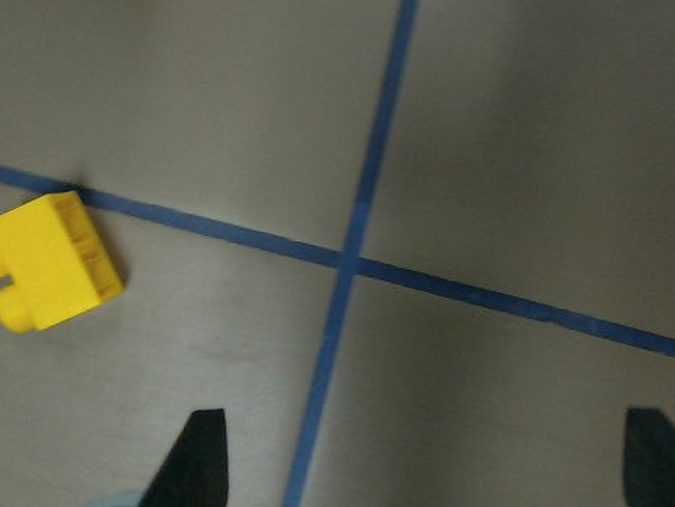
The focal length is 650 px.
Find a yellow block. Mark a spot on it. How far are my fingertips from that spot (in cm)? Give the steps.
Where the fingertips would meet: at (430, 418), depth ~ 16.0 cm
Yellow block: at (44, 245), depth ~ 35.2 cm
Ahead = object depth - fingertip depth = 35.2 - 16.0 = 19.2 cm
Right of the fingertips ~ -19.4 cm
Down from the fingertips ~ -2.5 cm
Straight-line distance = sqrt(ahead**2 + right**2 + down**2) = sqrt(19.2**2 + (-19.4)**2 + (-2.5)**2) = 27.4 cm
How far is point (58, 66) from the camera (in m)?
0.380
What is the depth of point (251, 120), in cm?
38.3
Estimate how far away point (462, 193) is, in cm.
38.6
